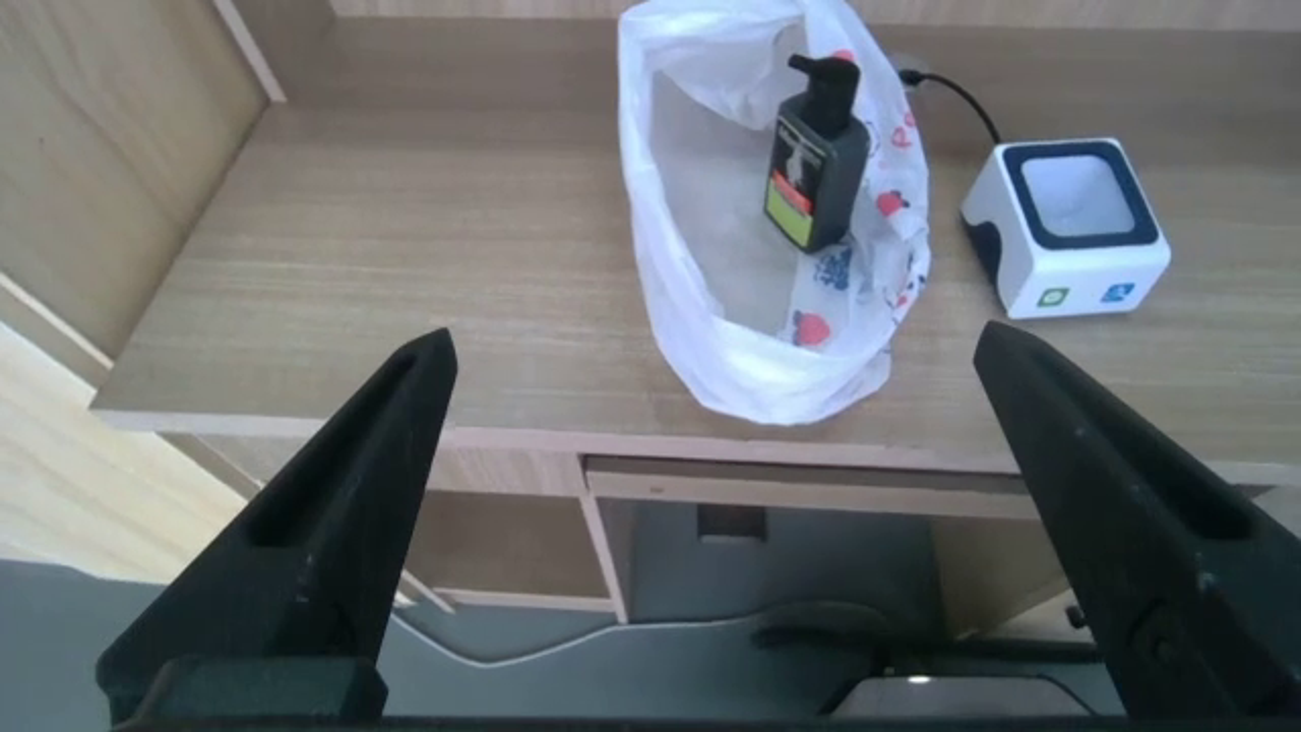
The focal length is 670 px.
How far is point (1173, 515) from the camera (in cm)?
8.3
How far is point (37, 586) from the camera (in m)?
1.12
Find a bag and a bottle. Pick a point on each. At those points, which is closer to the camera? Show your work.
Bag: pixel (775, 316), depth ~ 45.9 cm
Bottle: pixel (820, 145), depth ~ 41.6 cm
Depths: 41.6 < 45.9
Closer to the camera: bottle
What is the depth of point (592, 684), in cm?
97.4
